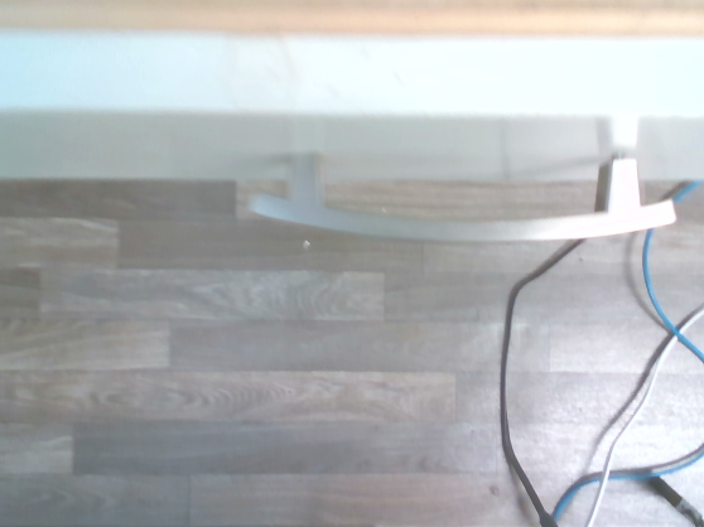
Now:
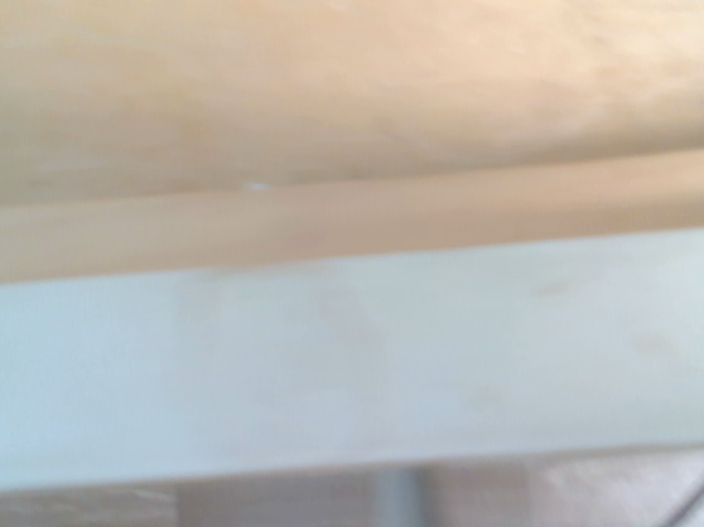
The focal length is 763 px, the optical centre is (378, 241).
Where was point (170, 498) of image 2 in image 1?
[114, 230]
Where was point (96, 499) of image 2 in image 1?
[45, 227]
